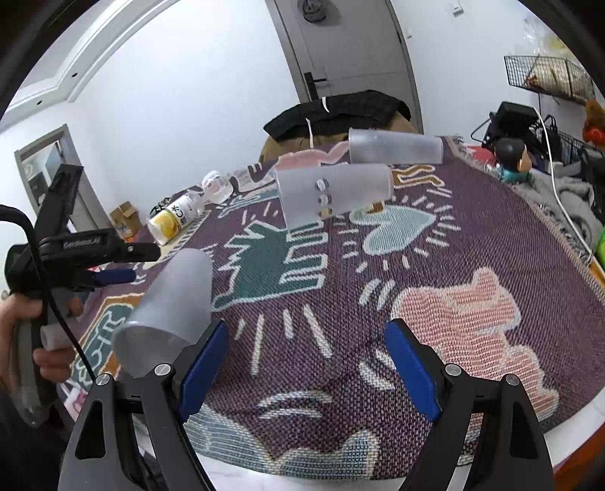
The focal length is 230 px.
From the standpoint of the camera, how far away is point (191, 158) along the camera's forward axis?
1759 mm

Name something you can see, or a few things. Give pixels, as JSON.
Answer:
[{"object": "wire basket", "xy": [548, 76]}]

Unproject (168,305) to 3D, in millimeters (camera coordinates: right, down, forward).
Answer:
(-107, 36, 156)

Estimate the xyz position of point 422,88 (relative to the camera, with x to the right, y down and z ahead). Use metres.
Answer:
(0.827, -1.213, 1.158)

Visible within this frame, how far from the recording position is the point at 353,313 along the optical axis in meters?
0.188

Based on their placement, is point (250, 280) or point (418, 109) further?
point (418, 109)

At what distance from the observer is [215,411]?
14.5 cm

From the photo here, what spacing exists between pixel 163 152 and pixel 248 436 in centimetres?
233.1

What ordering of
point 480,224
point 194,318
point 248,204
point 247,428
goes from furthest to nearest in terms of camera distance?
1. point 248,204
2. point 480,224
3. point 194,318
4. point 247,428

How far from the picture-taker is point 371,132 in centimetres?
39.7

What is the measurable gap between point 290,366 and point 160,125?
2.285 meters

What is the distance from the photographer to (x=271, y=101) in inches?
57.24

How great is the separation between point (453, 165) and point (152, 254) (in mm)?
502

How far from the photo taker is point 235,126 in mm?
1587

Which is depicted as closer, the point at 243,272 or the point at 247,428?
the point at 247,428

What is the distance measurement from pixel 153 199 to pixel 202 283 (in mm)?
2465

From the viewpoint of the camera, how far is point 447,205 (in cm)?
26.9

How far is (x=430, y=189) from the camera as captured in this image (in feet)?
1.028
